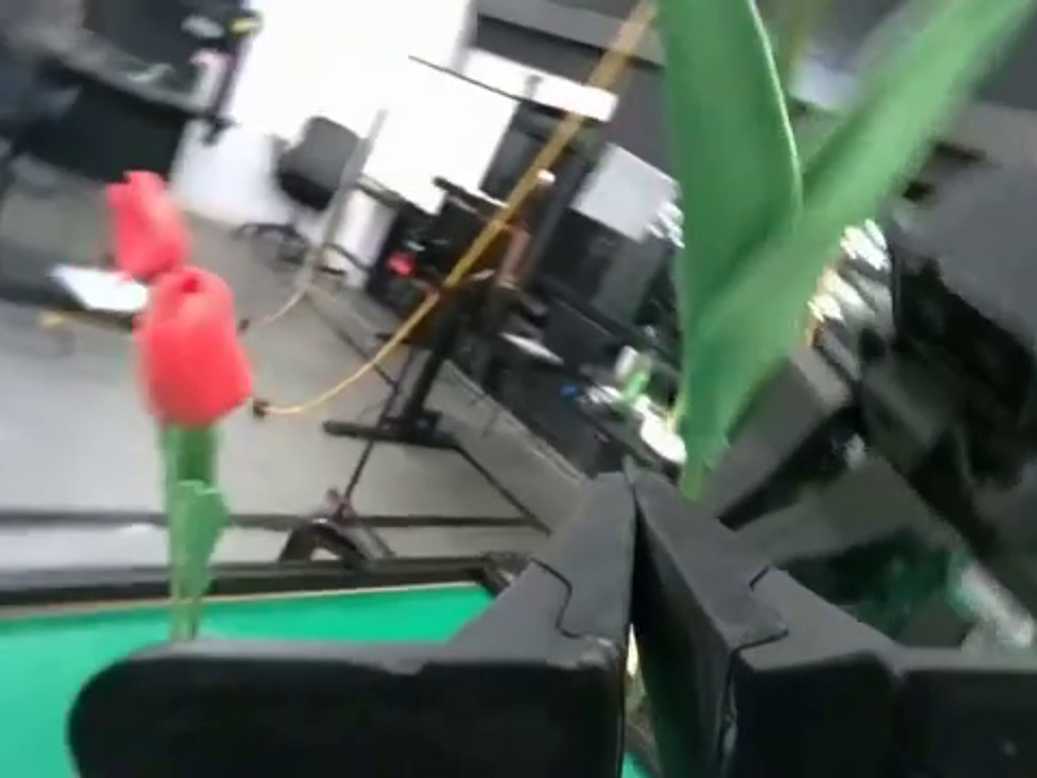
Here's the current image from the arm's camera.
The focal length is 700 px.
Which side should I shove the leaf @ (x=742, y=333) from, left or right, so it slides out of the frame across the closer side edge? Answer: left
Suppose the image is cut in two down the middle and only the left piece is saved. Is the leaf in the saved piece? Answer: no
